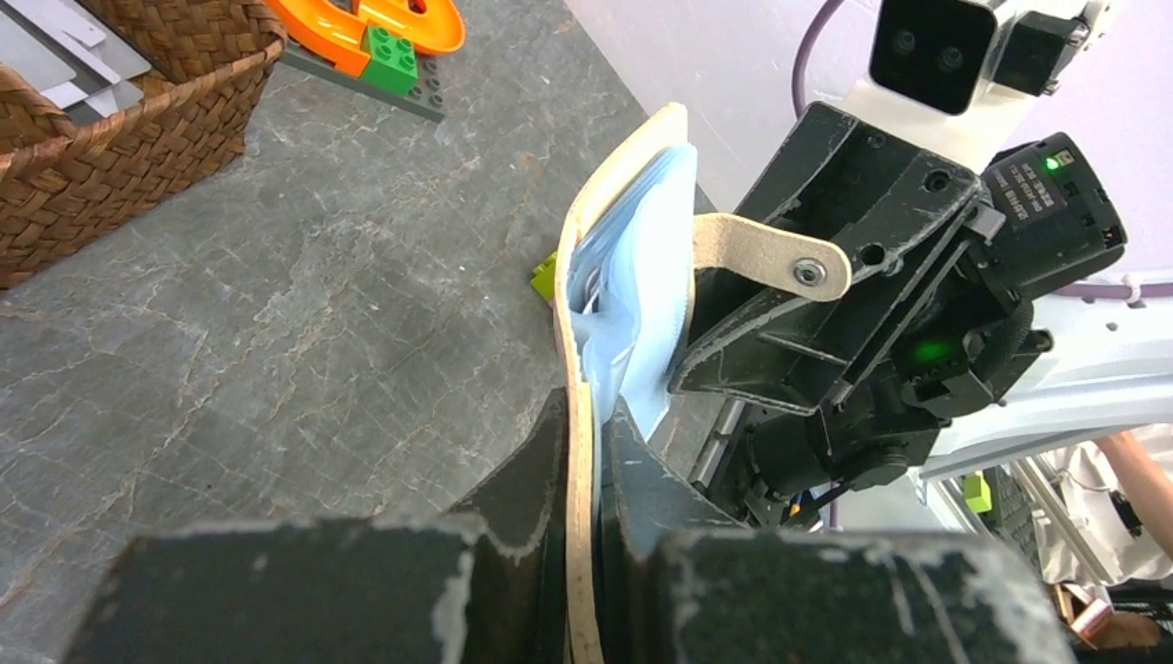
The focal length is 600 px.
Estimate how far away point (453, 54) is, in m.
0.47
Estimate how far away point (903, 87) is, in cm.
22.1
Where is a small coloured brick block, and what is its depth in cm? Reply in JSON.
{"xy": [393, 72], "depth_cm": 37.8}
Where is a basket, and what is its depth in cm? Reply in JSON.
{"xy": [87, 176], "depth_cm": 19.9}
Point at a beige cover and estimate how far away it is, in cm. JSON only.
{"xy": [739, 245], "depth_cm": 19.3}
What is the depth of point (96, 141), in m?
0.19
